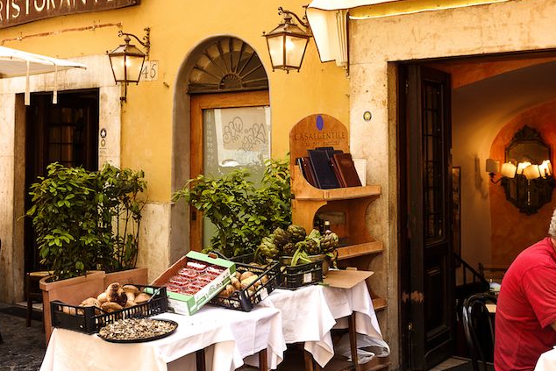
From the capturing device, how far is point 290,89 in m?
6.71

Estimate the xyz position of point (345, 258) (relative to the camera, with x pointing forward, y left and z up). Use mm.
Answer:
(5635, -510, -547)

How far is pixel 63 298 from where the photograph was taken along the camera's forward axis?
5.13 m

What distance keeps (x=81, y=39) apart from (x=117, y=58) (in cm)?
119

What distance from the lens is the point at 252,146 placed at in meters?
7.41

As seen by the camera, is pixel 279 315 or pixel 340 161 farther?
pixel 340 161

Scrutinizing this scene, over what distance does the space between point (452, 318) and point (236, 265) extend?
270 cm

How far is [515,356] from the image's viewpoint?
12.5ft

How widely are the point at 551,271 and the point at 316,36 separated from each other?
3.13m

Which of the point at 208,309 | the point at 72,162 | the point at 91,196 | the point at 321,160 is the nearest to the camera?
the point at 208,309

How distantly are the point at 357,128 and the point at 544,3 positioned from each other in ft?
5.93

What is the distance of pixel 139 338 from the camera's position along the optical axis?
3794 mm

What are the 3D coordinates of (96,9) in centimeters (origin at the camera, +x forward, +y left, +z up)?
(826, 201, 196)

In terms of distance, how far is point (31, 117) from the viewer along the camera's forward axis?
9579 mm

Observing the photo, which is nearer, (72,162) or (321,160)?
(321,160)

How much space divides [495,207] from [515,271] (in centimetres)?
677

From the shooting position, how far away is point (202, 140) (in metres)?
7.84

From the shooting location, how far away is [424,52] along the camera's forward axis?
5.78 meters

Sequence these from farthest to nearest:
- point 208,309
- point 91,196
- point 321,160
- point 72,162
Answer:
point 72,162 > point 91,196 > point 321,160 > point 208,309

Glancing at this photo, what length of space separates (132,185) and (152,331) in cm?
412

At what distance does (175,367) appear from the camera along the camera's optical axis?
4.55 metres

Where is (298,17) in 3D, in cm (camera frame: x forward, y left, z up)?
(658, -19, 151)

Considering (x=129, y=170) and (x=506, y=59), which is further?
(x=129, y=170)
